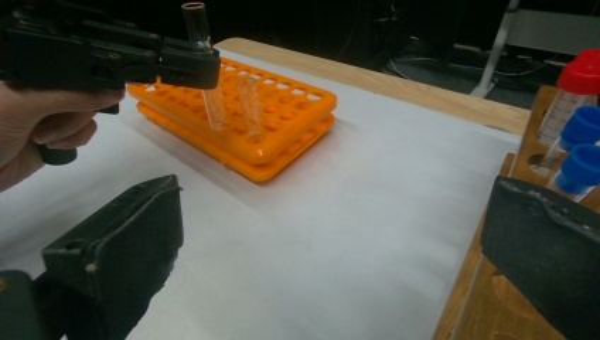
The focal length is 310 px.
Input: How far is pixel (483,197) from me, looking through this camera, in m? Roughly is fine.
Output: 0.27m, roughly.
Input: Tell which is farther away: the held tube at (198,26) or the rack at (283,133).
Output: The farther one is the rack.
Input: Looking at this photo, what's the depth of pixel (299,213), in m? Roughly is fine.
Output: 0.27m from the camera.
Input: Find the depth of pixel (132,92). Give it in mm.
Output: Pixel (132,92) sits about 374mm away.
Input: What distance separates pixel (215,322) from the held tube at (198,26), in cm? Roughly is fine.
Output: Close to 20cm.
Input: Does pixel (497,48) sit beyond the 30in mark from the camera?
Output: Yes.
